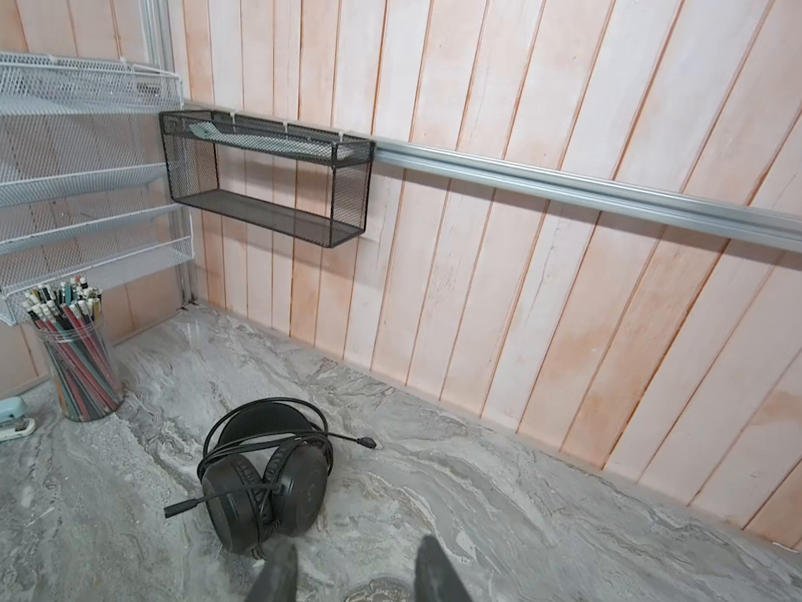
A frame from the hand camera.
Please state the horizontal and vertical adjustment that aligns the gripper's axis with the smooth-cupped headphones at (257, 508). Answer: Left 9.8 cm, then down 26.1 cm.
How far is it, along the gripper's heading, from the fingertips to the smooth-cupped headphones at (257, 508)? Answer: 23.9 cm.
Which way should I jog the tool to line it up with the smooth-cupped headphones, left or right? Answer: Left.
